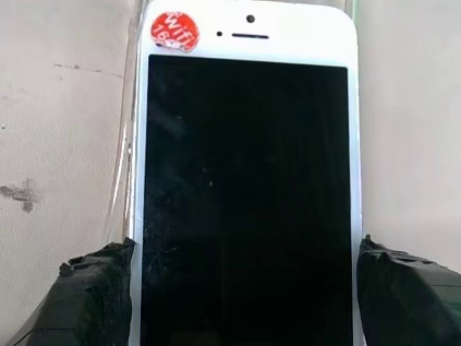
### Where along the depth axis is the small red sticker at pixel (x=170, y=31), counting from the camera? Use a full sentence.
The small red sticker at pixel (x=170, y=31) has a depth from the camera of 0.100 metres.

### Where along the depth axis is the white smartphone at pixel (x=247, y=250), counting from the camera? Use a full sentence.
The white smartphone at pixel (x=247, y=250) has a depth from the camera of 0.096 metres.

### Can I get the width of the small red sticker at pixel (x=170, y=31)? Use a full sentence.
The small red sticker at pixel (x=170, y=31) is approximately 0.011 metres in width.

